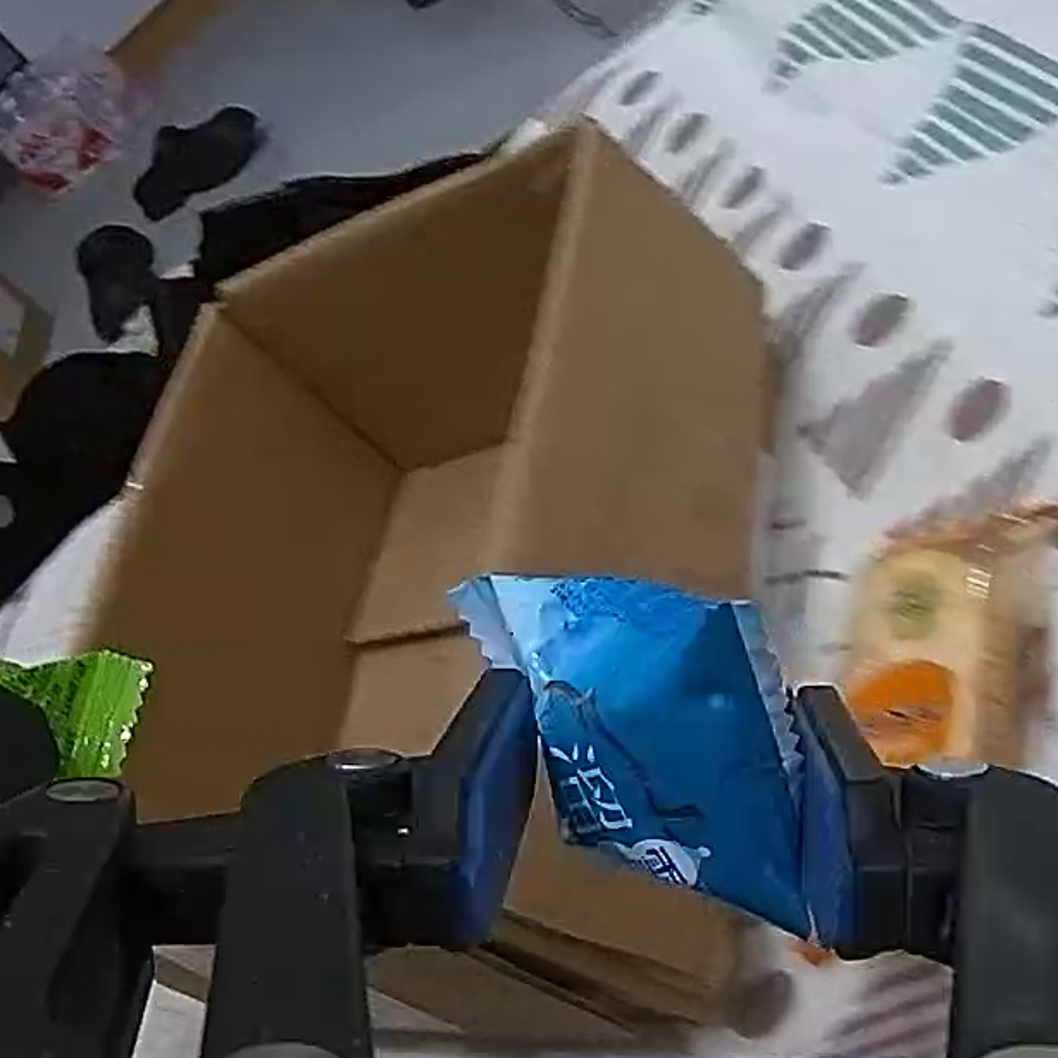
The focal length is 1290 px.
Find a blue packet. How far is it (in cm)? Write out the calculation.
Pixel: (659, 695)
Edge pixels: (553, 797), (782, 687)
Span in the image = √((782 - 553)² + (797 - 687)²) = 254 px
True span ≈ 2.6 cm
Distance = focal length · true span / span in the image = 1290 · 2.6 / 254 = 13.2 cm
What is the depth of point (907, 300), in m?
0.359
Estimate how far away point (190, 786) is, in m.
0.333
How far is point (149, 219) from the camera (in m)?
1.934
